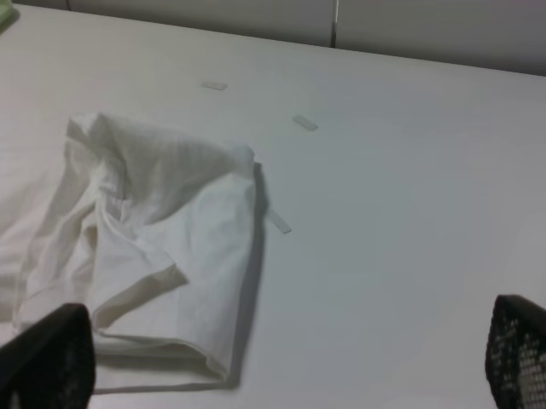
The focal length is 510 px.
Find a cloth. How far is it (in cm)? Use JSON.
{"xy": [116, 219], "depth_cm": 44.5}
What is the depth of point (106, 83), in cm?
62.9
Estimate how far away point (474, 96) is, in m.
0.60
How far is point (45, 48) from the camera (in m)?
0.69
